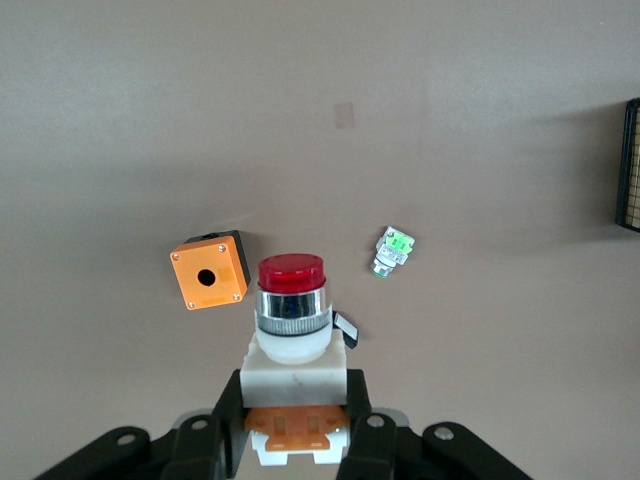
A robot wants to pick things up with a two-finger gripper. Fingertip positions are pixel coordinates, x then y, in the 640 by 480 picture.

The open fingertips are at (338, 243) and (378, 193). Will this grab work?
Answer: No

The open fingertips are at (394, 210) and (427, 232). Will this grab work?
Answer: No

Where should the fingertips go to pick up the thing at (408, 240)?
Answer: [[367, 242], [405, 262]]

